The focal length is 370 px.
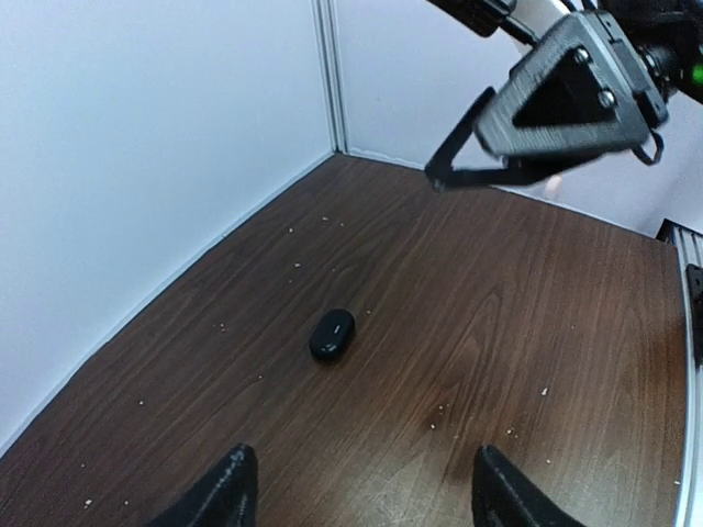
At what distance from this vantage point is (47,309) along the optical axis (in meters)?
0.369

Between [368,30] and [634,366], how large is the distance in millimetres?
708

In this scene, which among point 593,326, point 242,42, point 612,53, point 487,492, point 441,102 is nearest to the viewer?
point 487,492

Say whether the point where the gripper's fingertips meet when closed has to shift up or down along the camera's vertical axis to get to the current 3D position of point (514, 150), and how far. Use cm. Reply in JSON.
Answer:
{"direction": "up", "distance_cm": 10.0}

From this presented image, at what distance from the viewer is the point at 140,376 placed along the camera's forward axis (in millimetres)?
395

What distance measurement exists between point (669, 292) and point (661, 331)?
0.278ft

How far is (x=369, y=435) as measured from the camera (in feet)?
1.089

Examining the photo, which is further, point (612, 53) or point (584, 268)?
point (584, 268)

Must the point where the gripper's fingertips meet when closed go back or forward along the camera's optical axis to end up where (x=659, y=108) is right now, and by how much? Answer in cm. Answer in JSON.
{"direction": "forward", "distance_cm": 2.9}

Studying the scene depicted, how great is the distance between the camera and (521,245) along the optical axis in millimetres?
508

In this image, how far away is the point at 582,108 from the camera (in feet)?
0.446

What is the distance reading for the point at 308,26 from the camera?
61.2 cm

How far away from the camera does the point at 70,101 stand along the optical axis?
323 mm

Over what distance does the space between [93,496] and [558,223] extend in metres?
0.740

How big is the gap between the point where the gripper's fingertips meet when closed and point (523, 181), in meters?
0.175

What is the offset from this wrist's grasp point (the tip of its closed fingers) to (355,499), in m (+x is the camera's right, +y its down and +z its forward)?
(-0.006, 0.146, 0.193)

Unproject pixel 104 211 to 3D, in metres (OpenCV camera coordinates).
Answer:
(-0.349, -0.086, 0.417)

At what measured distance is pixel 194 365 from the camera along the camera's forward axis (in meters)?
0.405

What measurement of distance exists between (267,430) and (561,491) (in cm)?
29.0

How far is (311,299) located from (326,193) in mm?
256

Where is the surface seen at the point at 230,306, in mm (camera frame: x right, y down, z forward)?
(-174, 43, 470)

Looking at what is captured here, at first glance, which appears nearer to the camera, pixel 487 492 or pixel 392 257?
pixel 487 492

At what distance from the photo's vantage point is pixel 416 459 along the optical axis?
30.9cm

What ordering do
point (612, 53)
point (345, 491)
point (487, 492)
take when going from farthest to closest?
1. point (345, 491)
2. point (612, 53)
3. point (487, 492)

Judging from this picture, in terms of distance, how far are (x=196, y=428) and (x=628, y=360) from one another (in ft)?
1.617

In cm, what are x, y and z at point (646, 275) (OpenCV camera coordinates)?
(42.5, 0.1, 43.9)

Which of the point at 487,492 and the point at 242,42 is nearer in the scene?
the point at 487,492
